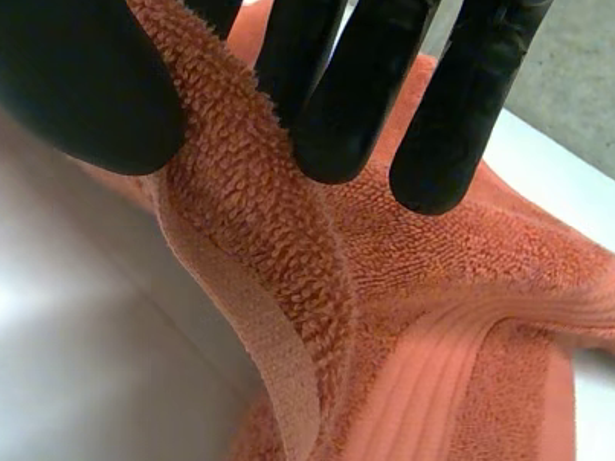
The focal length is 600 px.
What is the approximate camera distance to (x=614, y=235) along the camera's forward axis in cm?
49.4

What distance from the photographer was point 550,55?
2.006 ft

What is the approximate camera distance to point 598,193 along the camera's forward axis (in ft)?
1.835

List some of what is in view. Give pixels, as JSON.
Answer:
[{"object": "towel", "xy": [447, 339]}]

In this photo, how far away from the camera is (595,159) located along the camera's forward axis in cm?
61.7

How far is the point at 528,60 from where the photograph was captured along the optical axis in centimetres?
62.2

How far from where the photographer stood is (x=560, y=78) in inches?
24.11
